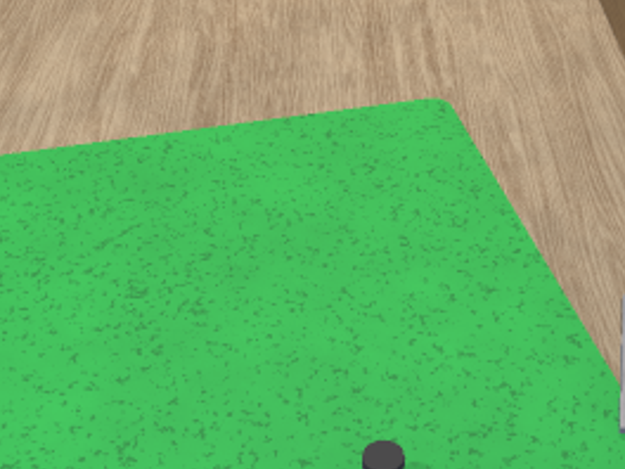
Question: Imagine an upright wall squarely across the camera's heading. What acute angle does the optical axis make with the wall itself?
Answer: 53°

